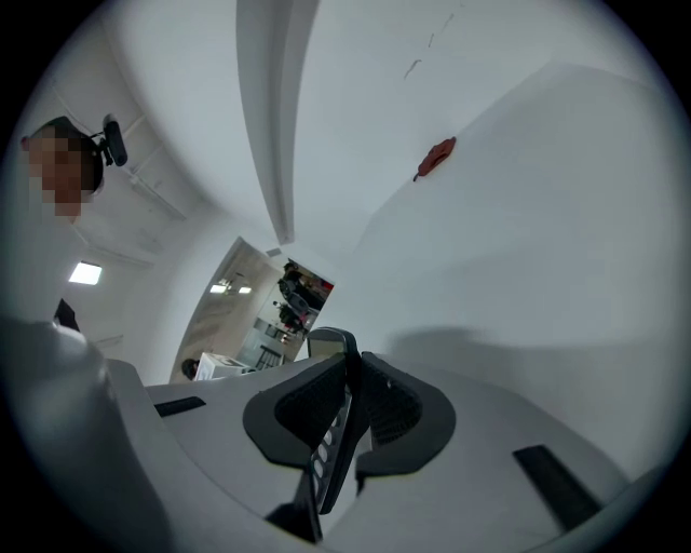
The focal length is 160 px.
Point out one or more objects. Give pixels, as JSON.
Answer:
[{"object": "thin calculator", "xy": [327, 460]}]

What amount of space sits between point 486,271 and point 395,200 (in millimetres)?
519

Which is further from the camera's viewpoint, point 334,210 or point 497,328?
point 334,210

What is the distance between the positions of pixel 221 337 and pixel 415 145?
5.56m

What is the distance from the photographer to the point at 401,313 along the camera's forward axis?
9.19 inches

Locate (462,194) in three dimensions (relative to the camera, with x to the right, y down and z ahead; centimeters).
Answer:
(18.5, -12.5, 21.8)

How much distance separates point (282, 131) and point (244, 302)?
474.5cm

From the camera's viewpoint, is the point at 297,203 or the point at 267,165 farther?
the point at 297,203

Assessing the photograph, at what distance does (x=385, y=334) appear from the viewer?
240mm

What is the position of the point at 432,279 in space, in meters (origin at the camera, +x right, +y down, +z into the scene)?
(0.114, 0.009, 0.207)

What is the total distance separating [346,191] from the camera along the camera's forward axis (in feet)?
2.51

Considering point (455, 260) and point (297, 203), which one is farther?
point (297, 203)

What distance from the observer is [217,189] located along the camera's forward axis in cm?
112.1

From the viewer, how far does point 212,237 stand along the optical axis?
5.420 feet

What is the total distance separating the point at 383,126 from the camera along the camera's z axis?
399 millimetres

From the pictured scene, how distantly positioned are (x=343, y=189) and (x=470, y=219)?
68.9cm

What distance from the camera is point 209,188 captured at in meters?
1.19

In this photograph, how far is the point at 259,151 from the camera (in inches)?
23.17
